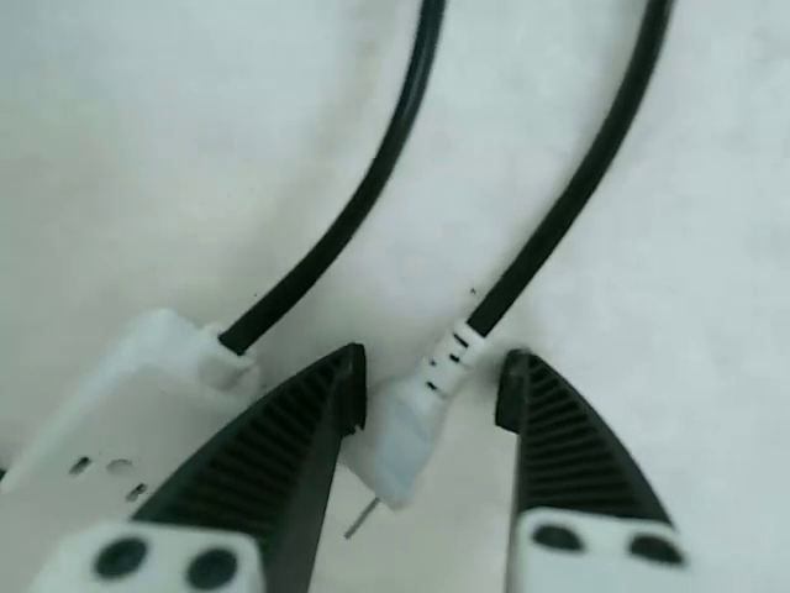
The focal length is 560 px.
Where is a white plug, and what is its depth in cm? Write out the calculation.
Position in the image: (390, 451)
Opposite edges: (368, 487), (441, 339)
Size in the image = √((441 − 368)² + (487 − 339)²) = 165 px
True size ≈ 3.6 cm
Depth = focal length × true size ÷ size in the image = 560 × 3.6 ÷ 165 = 12.2 cm
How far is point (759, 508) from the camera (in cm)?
13.7
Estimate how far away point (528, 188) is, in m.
0.103
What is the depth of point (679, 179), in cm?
10.2
